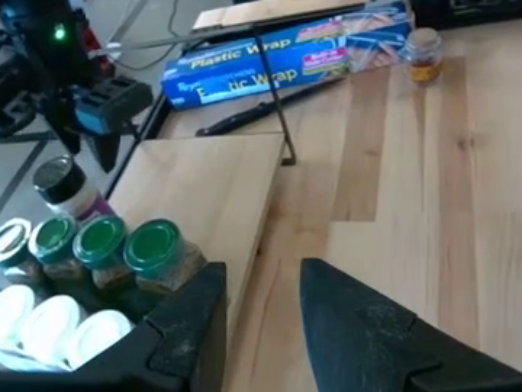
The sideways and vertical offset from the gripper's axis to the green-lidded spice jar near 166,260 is 1.8 inches to the left and 3.8 inches down.
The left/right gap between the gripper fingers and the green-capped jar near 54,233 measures 5.6 inches to the left.
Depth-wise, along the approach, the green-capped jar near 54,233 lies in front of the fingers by 9.8 inches.
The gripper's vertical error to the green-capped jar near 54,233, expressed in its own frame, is 4.0 inches down.
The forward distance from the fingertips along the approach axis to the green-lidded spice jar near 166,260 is 7.6 inches.
